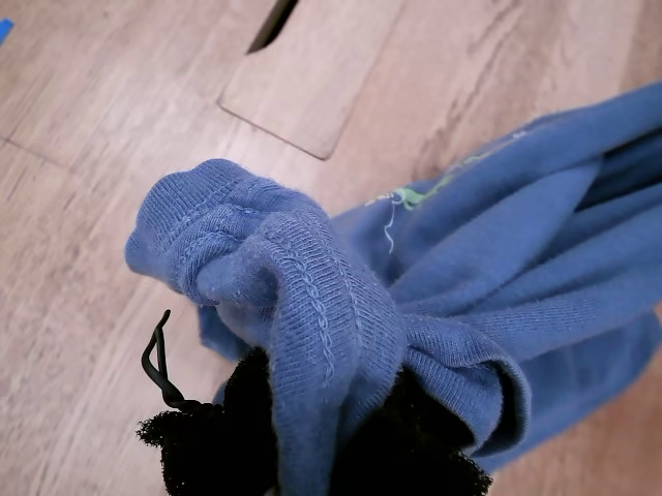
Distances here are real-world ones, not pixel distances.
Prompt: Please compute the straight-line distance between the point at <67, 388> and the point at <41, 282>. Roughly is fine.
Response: 60 mm

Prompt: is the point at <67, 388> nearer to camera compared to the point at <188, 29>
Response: yep

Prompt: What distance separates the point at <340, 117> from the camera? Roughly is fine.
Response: 242 mm

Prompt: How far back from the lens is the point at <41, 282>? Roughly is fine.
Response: 199 mm

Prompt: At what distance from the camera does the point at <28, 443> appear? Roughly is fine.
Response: 188 mm

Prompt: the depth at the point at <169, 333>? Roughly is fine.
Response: 211 mm

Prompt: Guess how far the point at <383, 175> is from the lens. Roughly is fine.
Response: 243 mm

